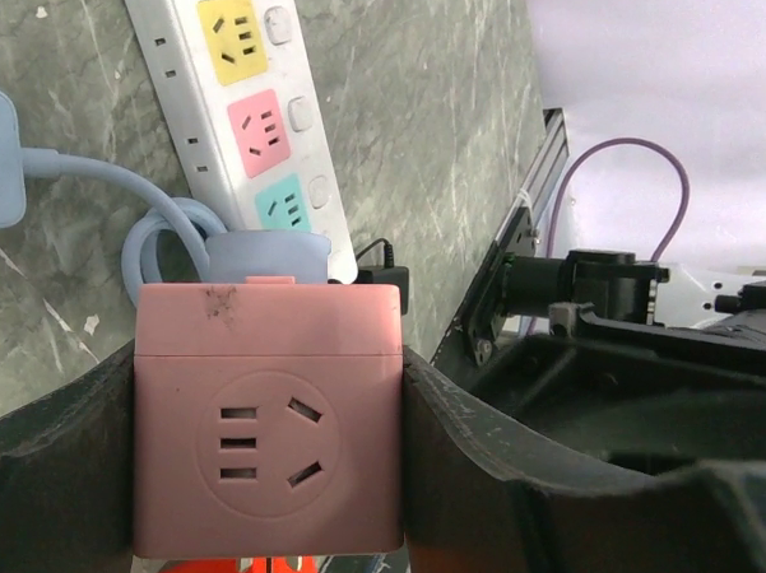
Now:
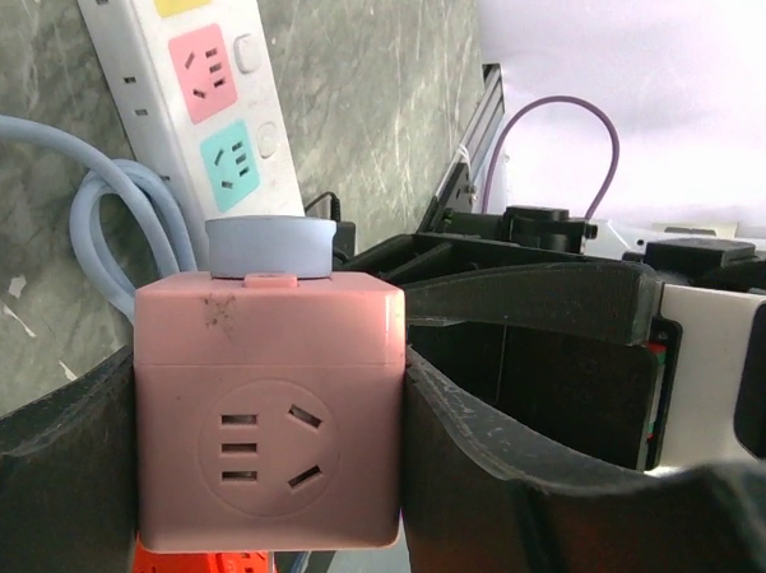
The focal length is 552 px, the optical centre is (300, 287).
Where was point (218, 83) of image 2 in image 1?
[272, 141]
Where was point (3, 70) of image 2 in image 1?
[87, 137]
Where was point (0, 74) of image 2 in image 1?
[85, 140]
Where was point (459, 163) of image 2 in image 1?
[520, 207]
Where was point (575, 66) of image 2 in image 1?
[641, 108]
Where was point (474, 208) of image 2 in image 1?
[538, 252]
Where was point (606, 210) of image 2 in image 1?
[676, 253]
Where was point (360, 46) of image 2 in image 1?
[413, 99]
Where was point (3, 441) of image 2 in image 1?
on the gripper
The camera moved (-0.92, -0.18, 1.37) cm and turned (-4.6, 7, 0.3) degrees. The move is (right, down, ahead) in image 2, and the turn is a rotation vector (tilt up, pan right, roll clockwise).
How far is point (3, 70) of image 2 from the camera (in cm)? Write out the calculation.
Same point in image 1: (87, 137)
Lens distortion: small
Corrected for the turn = (87, 137) rotated by (4.6, -7, -0.3) degrees = (-3, 79)
Disparity in y = 79 - 70 = 9 px, too small to triangulate
Estimated depth: about 19.1 cm
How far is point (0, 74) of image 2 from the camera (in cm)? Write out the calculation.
Same point in image 1: (85, 140)
Lens distortion: small
Corrected for the turn = (85, 140) rotated by (4.6, -7, -0.3) degrees = (-5, 82)
Disparity in y = 82 - 74 = 8 px, too small to triangulate
Estimated depth: about 19.1 cm
